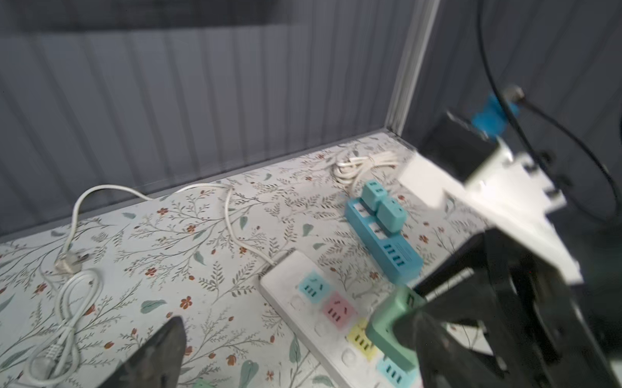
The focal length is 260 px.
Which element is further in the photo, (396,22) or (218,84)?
(396,22)

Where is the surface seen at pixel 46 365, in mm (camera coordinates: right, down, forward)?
(-297, 179, 284)

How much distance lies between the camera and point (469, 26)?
57.9 centimetres

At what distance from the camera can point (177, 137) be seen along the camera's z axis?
0.507m

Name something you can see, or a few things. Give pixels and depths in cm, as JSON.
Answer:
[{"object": "plug", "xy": [393, 319], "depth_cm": 19.3}, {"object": "teal power strip", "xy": [384, 232], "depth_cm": 44.0}]

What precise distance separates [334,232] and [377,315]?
10.48 inches

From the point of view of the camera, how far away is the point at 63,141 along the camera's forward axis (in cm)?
41.0

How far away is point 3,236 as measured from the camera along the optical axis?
0.435m

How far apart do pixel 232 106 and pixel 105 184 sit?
0.930 ft

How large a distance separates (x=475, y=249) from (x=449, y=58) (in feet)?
2.018

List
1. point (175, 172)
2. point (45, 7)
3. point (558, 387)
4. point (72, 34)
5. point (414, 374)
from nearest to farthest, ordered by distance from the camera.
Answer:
point (558, 387), point (414, 374), point (45, 7), point (72, 34), point (175, 172)

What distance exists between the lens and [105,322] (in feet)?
1.092

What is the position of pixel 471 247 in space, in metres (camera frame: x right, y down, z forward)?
(0.110, 0.034, 0.184)

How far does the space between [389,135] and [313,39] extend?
33.6 centimetres

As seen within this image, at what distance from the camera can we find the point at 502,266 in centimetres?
14.4

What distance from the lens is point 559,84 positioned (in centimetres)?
48.5

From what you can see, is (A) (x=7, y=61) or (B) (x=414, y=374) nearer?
(B) (x=414, y=374)

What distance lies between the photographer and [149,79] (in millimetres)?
426
